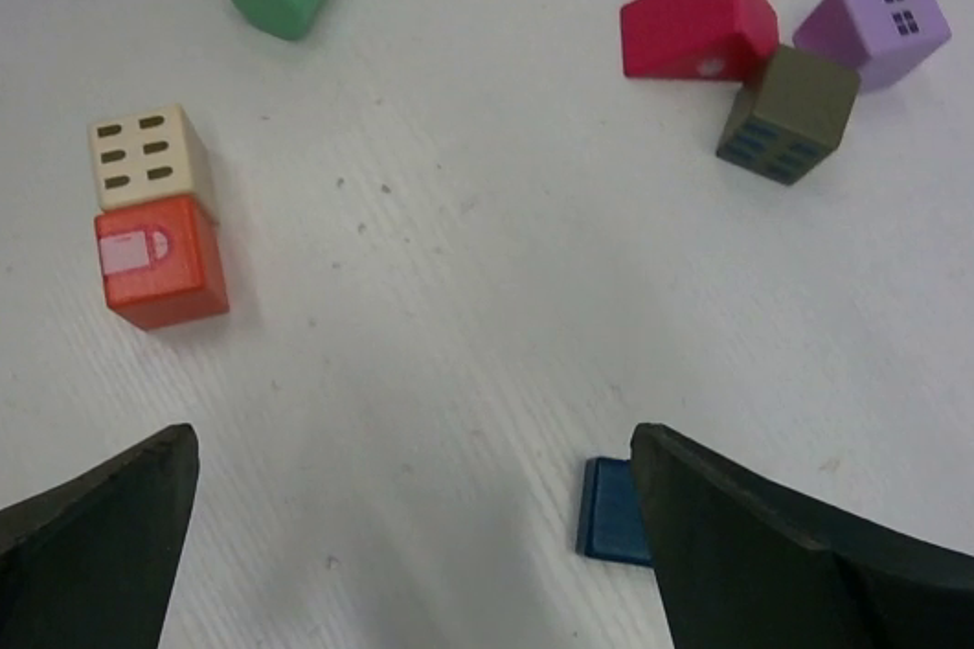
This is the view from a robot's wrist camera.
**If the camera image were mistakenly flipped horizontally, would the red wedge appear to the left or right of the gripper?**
Left

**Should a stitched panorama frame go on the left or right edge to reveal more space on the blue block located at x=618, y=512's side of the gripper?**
Right

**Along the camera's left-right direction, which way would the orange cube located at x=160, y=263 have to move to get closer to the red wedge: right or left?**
Right

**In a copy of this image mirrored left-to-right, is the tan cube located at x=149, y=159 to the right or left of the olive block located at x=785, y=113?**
Right

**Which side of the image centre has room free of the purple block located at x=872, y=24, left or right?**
Left

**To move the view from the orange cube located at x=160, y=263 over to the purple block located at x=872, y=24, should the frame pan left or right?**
Right

